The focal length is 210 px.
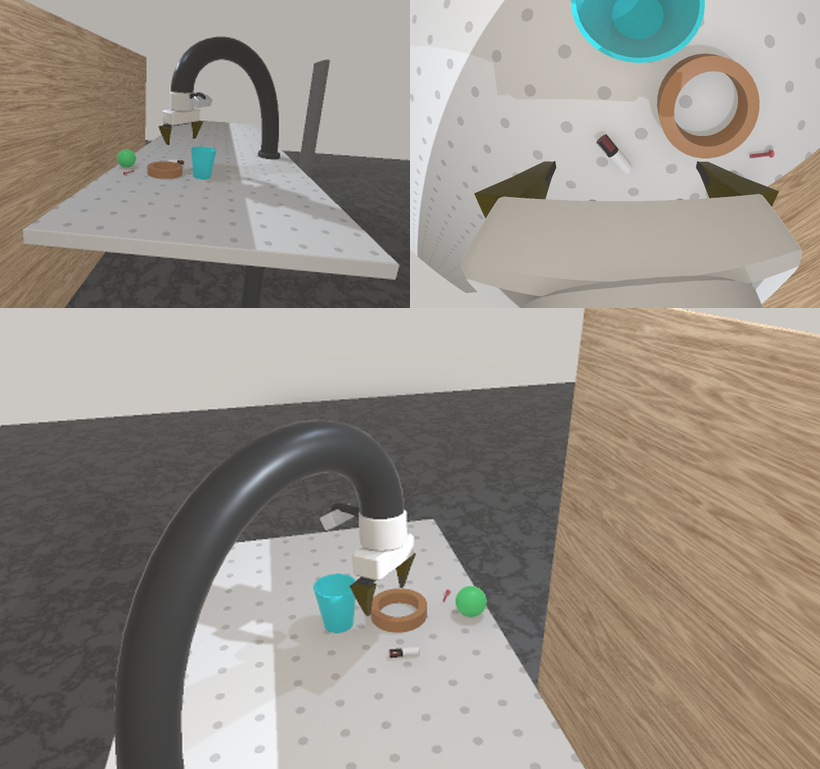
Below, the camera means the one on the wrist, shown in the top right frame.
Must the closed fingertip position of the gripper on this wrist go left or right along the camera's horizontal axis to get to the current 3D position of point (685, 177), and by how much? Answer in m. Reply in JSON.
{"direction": "right", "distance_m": 0.079}

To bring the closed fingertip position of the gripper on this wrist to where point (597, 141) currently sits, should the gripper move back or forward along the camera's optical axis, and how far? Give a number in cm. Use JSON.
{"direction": "forward", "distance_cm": 8.0}

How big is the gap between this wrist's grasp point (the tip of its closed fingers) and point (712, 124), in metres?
0.125

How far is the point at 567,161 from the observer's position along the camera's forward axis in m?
0.255

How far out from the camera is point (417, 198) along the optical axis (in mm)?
377

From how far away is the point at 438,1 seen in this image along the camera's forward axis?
15.1 cm

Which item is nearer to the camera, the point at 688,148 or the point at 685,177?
the point at 688,148

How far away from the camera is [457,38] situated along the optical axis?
18.0cm

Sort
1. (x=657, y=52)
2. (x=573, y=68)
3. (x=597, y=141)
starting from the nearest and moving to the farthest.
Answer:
1. (x=657, y=52)
2. (x=573, y=68)
3. (x=597, y=141)

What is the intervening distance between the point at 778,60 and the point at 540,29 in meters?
0.252

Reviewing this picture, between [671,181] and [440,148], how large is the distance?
37.4 centimetres

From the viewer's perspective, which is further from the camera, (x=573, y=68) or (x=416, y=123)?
(x=416, y=123)

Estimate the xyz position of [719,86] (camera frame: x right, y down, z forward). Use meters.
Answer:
(0.107, -0.069, 0.188)

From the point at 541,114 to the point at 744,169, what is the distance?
25.9 centimetres

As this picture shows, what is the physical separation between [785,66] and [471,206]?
0.542 meters

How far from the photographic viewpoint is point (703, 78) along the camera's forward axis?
187mm

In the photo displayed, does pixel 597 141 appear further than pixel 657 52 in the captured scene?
Yes

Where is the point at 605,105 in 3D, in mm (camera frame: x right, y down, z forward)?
(-10, -50, 214)

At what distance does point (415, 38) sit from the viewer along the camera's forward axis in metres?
0.175

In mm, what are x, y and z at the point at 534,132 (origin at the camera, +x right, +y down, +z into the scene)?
(-97, -26, 239)

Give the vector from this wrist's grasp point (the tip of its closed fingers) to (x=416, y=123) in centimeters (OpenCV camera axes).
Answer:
(-36.4, -6.2, 10.9)

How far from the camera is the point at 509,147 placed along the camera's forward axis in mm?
255

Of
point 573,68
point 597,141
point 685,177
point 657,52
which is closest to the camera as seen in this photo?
point 657,52

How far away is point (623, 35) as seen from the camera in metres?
0.168

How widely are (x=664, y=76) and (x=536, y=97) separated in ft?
0.452

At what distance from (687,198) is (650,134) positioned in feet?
0.356

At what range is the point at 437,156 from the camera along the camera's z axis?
0.285 m
